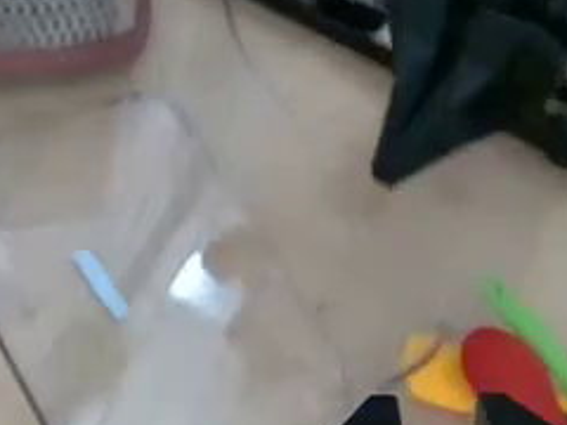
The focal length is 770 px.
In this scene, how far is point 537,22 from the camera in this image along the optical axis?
30.6 centimetres

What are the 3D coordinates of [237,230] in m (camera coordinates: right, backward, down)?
(-0.026, -0.450, 0.011)

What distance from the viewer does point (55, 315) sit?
0.400 m

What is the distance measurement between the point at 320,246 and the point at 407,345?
0.257 ft

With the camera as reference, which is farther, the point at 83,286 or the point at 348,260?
the point at 348,260

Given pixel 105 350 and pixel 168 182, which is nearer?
pixel 105 350

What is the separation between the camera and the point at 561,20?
0.309 metres

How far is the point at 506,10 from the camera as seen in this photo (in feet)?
1.029

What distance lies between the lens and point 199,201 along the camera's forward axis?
45.4 centimetres

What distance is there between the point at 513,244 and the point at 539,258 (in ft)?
0.065

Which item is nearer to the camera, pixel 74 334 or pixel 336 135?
pixel 74 334

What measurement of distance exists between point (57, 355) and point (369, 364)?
16.5 cm

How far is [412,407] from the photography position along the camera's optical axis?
0.414 metres

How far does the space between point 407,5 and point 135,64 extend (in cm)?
22.5

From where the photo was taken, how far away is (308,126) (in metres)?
0.502

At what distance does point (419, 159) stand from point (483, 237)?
0.197m

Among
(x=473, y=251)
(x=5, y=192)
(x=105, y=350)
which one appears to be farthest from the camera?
(x=473, y=251)

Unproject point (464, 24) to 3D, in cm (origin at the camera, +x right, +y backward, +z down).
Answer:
(7.5, -31.8, -7.7)

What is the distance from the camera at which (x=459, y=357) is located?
1.419 feet

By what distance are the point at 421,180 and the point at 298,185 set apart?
0.085 metres

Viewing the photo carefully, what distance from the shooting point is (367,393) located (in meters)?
0.414

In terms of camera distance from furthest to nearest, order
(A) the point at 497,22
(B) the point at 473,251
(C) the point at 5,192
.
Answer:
(B) the point at 473,251 > (C) the point at 5,192 > (A) the point at 497,22

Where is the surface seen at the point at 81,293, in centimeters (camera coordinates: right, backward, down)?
(-10.4, -40.9, 4.3)
